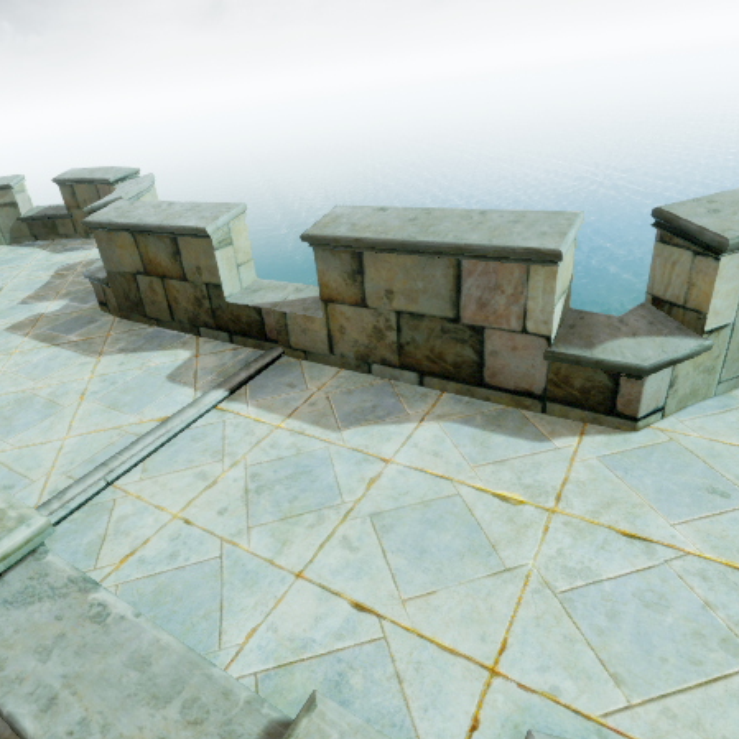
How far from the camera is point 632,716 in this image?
2559mm

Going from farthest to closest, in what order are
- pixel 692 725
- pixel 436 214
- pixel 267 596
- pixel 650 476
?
pixel 436 214
pixel 650 476
pixel 267 596
pixel 692 725

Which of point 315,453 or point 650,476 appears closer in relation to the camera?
point 650,476

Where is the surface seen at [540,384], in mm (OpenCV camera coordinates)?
(1404, 116, 4501)

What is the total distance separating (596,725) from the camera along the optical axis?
8.32 ft

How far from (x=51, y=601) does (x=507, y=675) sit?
2.63 m

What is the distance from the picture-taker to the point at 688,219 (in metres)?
4.06

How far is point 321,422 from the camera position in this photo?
4.77 meters

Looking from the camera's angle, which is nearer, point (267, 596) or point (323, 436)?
point (267, 596)

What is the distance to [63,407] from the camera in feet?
17.6

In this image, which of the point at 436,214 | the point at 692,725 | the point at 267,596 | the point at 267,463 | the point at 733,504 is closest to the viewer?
the point at 692,725

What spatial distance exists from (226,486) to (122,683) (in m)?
1.63

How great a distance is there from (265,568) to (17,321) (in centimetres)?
673

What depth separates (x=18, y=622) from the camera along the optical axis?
2966mm

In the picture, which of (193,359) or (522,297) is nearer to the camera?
(522,297)

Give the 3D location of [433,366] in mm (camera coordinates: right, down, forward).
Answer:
(581, -37, 4966)

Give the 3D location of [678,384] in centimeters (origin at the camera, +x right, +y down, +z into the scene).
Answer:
(242, 11, 436)

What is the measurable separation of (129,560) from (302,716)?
187cm

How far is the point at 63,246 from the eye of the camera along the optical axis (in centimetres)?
1178

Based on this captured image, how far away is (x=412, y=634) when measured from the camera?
296cm

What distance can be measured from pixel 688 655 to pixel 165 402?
15.0 feet

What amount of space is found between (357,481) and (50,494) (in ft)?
8.32

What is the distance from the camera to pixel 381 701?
8.73 ft
